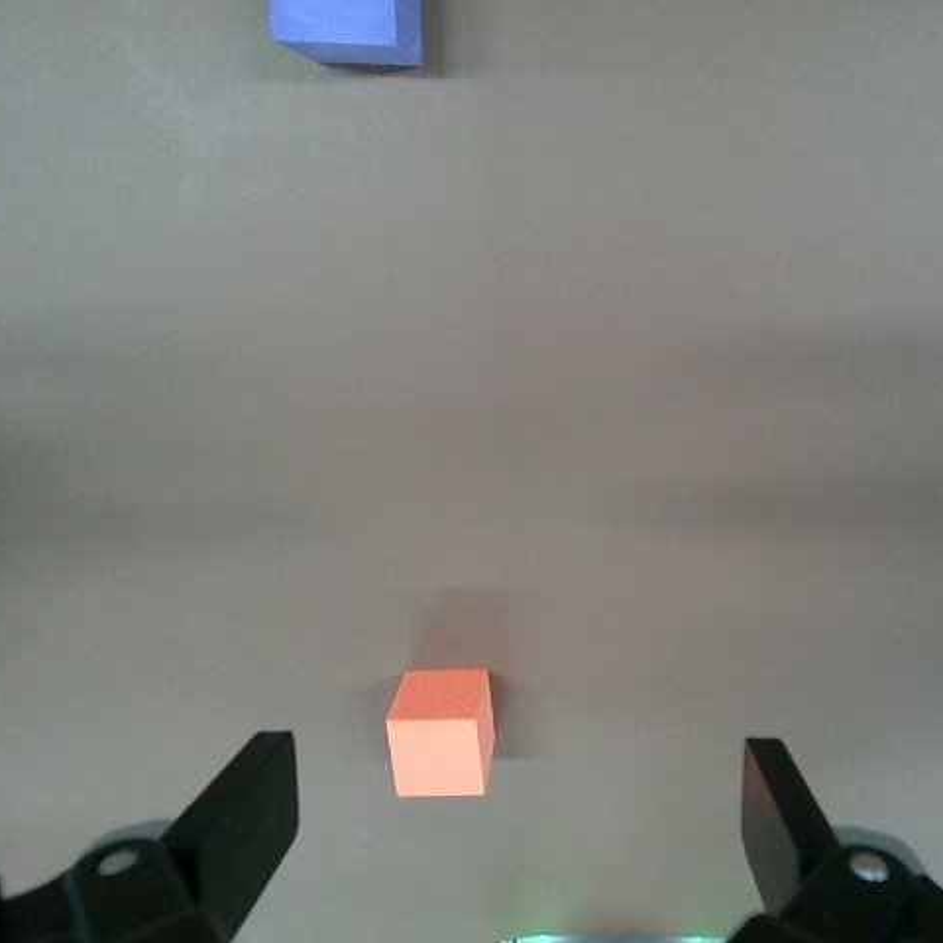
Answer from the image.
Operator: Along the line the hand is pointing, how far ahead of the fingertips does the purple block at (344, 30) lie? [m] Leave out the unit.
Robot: 0.227
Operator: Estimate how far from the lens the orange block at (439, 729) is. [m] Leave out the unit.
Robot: 0.501
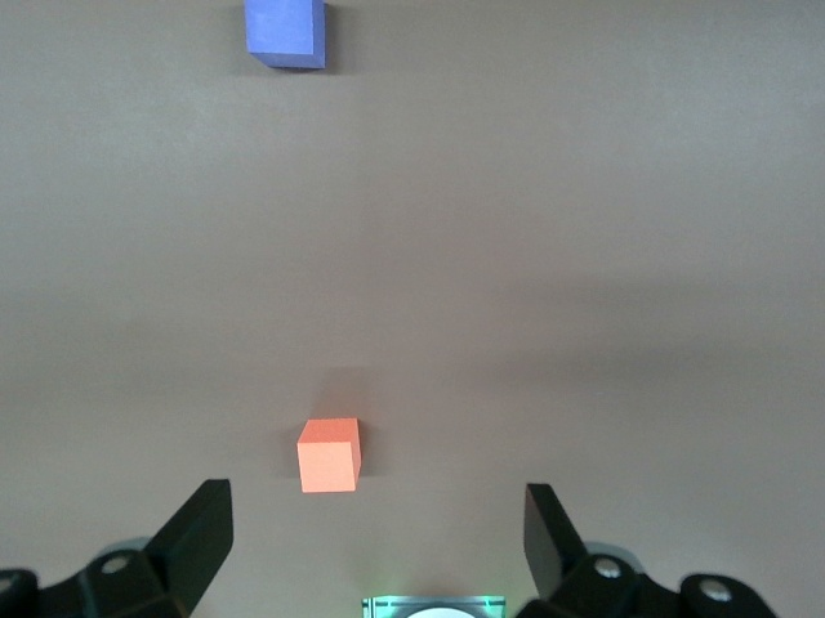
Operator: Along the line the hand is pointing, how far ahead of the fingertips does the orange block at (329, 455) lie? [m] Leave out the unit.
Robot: 0.378
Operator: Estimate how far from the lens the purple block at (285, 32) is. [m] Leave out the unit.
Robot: 0.442
